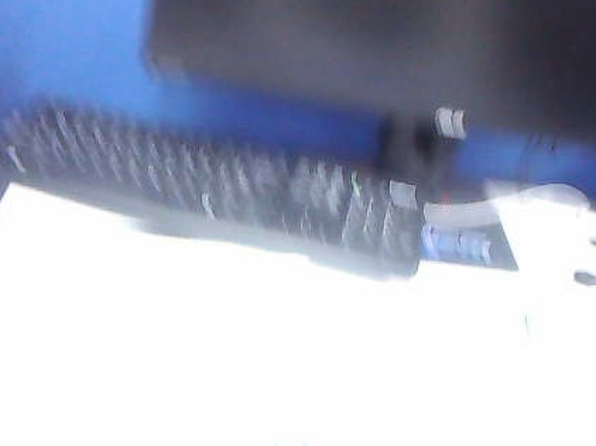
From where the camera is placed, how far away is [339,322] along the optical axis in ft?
1.888

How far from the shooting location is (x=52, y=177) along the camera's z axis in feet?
2.044

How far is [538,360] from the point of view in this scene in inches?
23.29

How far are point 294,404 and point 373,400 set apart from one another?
0.215 feet

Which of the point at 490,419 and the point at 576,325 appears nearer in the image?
the point at 490,419

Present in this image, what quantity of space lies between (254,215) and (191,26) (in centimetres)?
18.4

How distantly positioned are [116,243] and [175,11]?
214 millimetres

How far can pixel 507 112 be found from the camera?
2.105 ft

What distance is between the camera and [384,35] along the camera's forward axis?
58.7cm

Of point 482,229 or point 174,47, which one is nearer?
point 174,47

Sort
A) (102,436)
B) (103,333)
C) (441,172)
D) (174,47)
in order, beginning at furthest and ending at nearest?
(441,172) > (174,47) > (103,333) > (102,436)

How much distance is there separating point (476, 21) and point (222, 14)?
23.3 centimetres

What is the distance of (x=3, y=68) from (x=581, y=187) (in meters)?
0.752

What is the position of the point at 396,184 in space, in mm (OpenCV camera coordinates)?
(110, -43, 709)

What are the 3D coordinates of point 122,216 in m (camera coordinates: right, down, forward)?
(-0.164, -0.006, 0.618)

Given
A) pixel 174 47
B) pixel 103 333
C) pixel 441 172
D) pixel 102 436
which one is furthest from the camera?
pixel 441 172

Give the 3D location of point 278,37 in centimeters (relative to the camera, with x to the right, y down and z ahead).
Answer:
(-1.8, -17.1, 58.5)

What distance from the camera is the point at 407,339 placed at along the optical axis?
577 mm

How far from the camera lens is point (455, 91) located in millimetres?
625

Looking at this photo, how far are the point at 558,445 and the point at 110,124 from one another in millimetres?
535

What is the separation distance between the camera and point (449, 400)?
0.528 metres

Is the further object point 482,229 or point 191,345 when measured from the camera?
point 482,229

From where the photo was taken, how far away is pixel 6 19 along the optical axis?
27.84 inches
